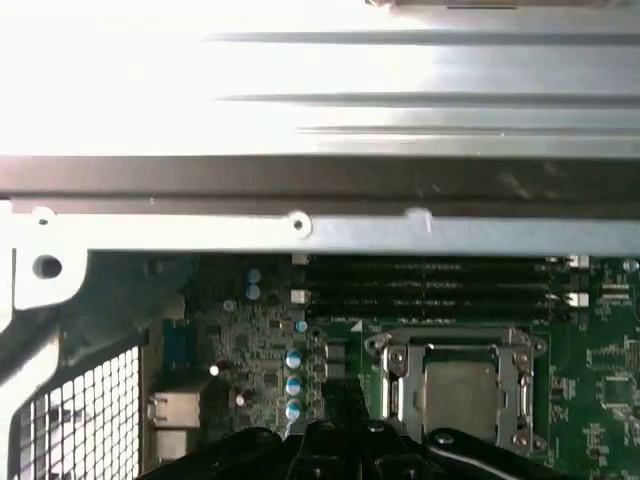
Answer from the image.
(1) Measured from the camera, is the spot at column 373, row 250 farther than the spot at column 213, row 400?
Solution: no
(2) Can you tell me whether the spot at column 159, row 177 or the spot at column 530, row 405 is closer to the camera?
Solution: the spot at column 159, row 177
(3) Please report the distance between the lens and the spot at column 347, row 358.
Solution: 22.4 centimeters
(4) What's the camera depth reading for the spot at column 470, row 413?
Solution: 21.6 centimeters
